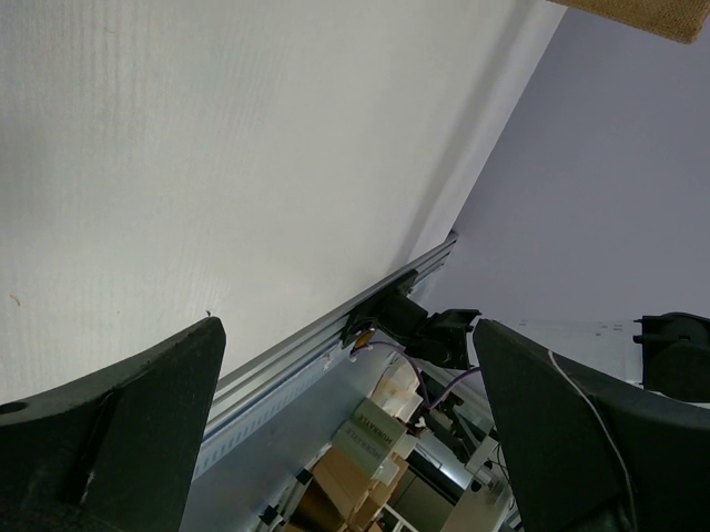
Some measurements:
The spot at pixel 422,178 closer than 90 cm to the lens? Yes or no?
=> Yes
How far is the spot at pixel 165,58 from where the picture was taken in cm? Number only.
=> 16.5
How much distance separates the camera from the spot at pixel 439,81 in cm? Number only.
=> 38.9
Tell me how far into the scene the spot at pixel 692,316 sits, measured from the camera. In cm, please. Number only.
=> 47.8
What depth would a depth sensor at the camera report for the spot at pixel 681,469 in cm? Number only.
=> 5.5
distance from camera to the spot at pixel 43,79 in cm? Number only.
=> 13.5
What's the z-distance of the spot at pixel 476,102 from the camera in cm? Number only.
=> 50.5
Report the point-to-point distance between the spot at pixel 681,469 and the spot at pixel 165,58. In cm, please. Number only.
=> 19.2
